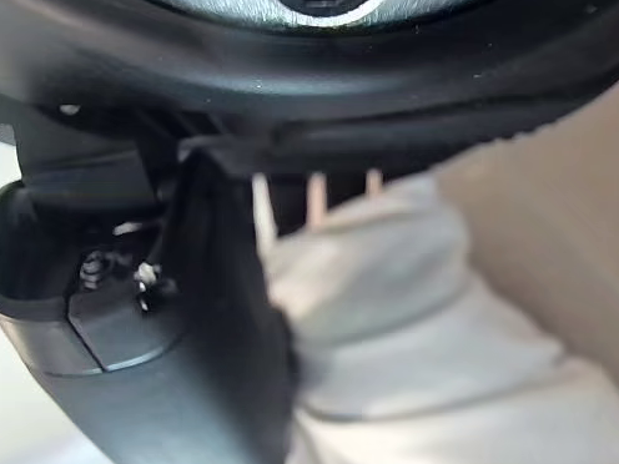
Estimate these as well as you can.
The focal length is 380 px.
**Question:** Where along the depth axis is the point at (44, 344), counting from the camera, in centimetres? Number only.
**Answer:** 5.4

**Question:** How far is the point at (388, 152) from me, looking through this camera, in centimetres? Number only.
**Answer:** 6.7

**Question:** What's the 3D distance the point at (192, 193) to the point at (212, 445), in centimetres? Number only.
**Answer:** 5.0

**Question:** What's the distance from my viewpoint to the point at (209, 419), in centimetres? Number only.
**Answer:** 6.9

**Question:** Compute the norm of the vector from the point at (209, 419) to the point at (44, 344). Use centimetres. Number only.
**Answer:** 3.1

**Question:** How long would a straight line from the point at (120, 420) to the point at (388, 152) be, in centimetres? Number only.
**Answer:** 6.8

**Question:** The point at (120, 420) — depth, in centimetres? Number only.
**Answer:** 6.6

